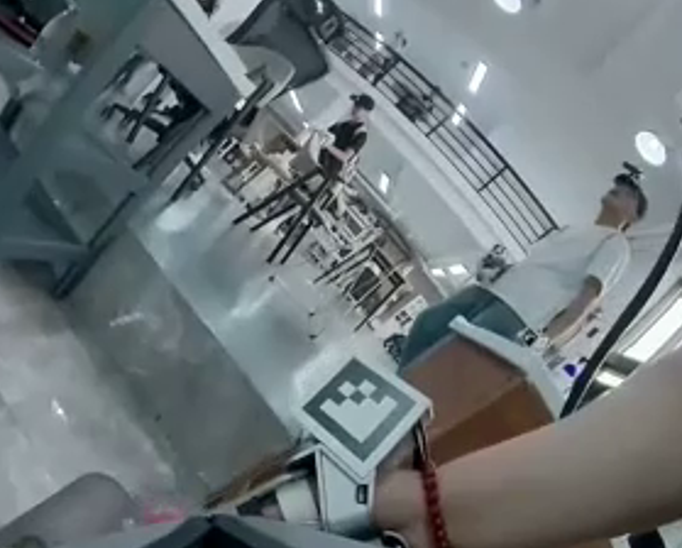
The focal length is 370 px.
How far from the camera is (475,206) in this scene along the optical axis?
626.1 centimetres

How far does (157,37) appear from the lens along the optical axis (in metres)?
0.515

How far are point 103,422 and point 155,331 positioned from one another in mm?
274

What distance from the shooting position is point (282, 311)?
166.2cm

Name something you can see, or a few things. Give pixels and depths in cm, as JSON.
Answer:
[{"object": "grey table", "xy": [50, 89], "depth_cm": 63.6}]

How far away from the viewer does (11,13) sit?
123.3cm

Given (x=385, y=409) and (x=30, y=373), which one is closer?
(x=385, y=409)

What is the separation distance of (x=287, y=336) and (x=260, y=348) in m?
0.360

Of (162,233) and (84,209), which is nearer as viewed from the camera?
(84,209)

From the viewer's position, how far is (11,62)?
0.638 m

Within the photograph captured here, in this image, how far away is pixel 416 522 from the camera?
21.4cm

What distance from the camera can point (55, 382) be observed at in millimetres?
627

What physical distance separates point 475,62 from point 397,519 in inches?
310.54

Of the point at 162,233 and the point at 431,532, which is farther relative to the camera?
the point at 162,233

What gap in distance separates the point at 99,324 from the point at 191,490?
1.759ft

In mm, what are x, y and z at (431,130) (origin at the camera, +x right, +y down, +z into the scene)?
(1577, -2377, 6465)

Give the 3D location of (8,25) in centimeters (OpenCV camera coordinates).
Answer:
(-149.0, -137.8, 121.4)

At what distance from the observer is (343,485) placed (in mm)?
202
